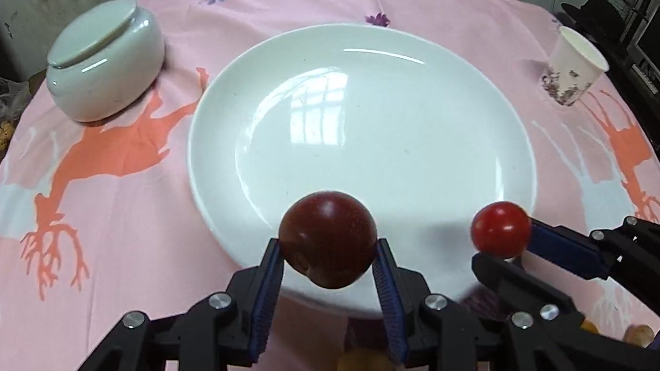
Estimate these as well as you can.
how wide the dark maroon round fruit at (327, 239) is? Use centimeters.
Around 3.9 cm
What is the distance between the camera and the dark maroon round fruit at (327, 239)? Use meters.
Around 0.105 m
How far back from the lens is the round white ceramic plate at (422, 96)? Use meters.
Around 0.251 m
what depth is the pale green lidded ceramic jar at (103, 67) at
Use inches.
Around 7.5 in
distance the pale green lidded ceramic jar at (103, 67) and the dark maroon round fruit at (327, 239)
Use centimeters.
Around 24.1 cm
